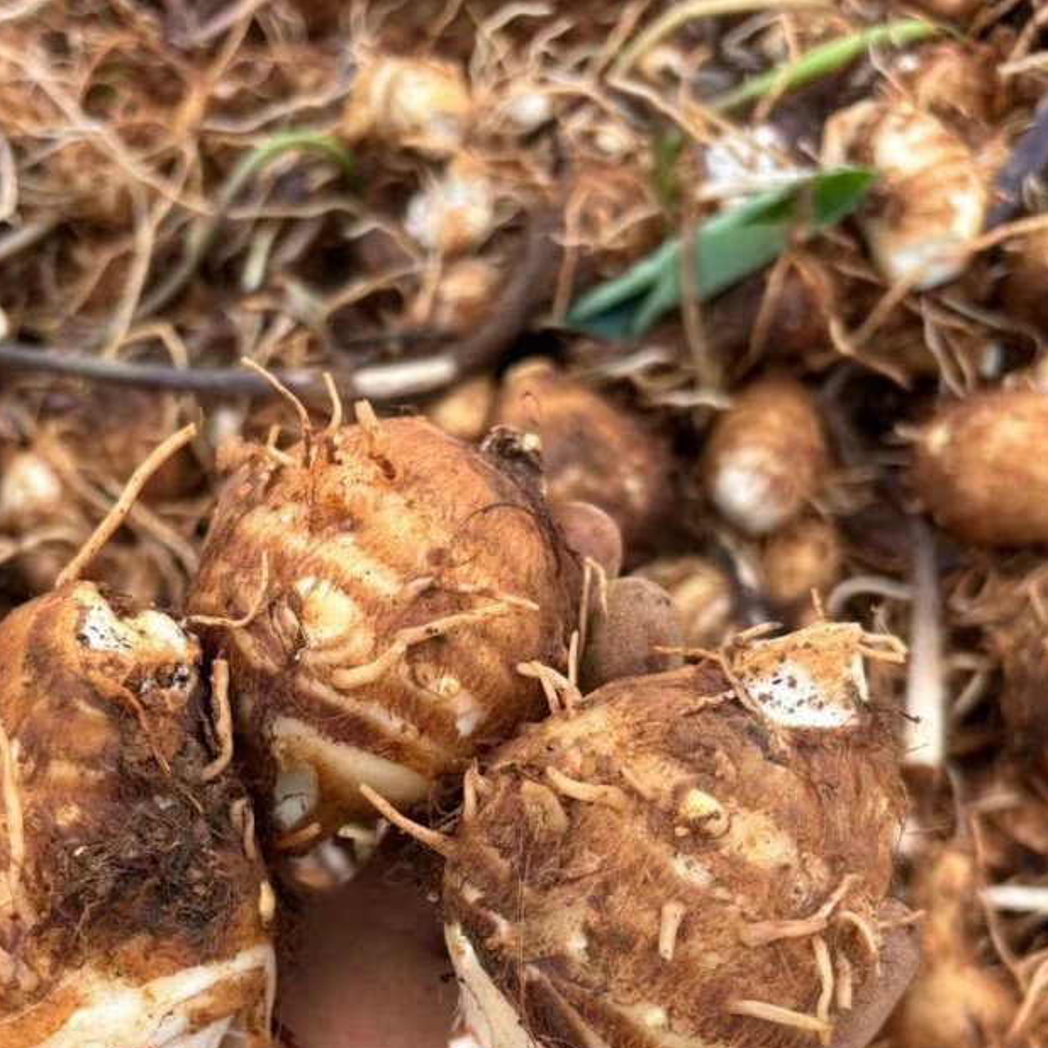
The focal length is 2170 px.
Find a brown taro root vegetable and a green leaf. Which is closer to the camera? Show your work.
Brown taro root vegetable: at (679, 887), depth: about 28.4 cm
Green leaf: at (721, 251), depth: about 39.5 cm
Comparison: 28.4 < 39.5
Closer: brown taro root vegetable
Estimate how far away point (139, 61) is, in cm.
48.4
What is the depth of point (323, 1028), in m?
0.342
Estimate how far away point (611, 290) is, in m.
0.408
